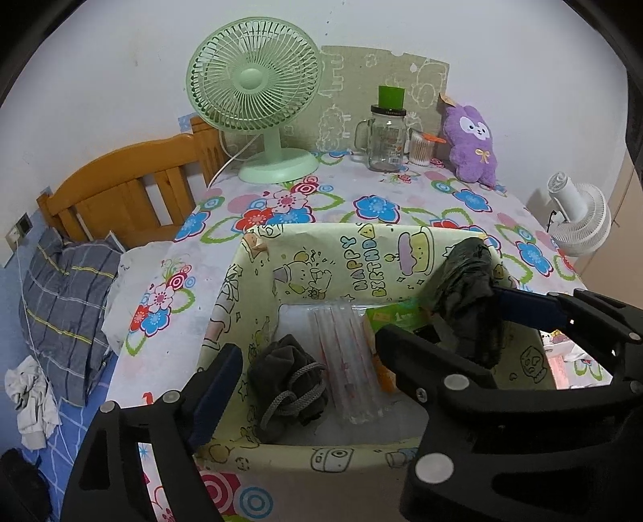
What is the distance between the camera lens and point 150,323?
232 millimetres

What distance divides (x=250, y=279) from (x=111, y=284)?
68.0 cm

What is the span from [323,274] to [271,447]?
140mm

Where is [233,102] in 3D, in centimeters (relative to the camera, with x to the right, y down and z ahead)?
(-13.8, -27.2, 28.7)

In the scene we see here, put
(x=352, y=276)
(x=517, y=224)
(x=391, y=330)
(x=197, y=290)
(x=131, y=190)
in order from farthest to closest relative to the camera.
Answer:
(x=131, y=190)
(x=517, y=224)
(x=197, y=290)
(x=352, y=276)
(x=391, y=330)

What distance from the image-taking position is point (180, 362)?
203mm

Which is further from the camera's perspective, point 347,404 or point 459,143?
point 459,143

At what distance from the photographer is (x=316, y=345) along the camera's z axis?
0.198m

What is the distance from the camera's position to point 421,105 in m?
0.468

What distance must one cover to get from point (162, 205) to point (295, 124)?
0.472 metres

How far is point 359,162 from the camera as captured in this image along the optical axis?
510mm

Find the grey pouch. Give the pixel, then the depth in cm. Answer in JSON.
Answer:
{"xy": [287, 381], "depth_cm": 14.3}

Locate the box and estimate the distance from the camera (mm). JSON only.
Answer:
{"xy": [322, 257], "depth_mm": 189}

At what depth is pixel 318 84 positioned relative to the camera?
1.001 feet

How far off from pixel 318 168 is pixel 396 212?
8.71 inches

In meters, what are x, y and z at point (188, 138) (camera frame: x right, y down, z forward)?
(-0.335, -0.351, 0.470)

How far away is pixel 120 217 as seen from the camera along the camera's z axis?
0.604 metres

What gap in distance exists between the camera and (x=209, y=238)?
332mm

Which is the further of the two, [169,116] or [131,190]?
[131,190]
